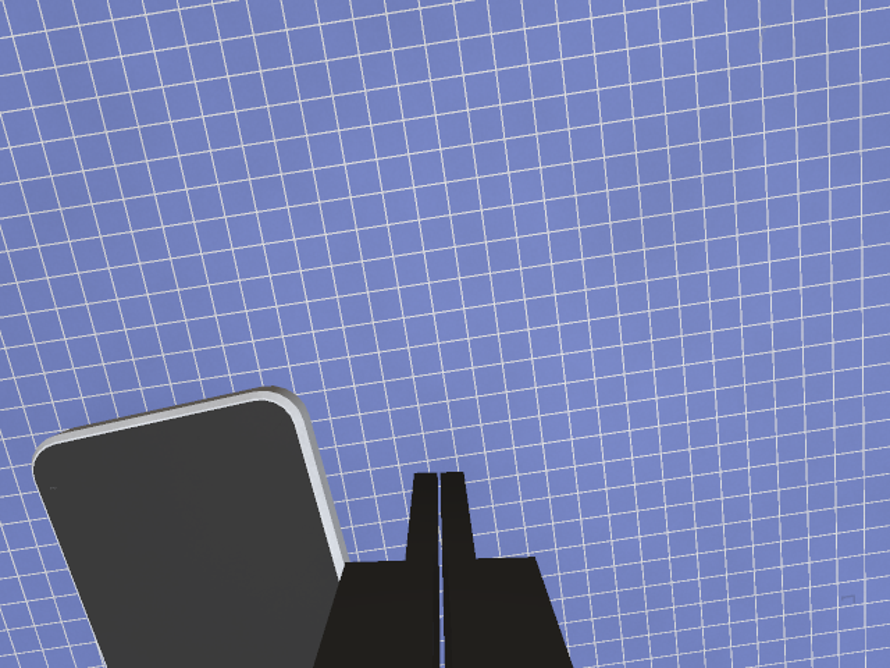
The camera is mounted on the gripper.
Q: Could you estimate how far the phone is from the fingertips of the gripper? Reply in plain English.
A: Straight-line range from the fingertips to the phone: 2.6 inches.
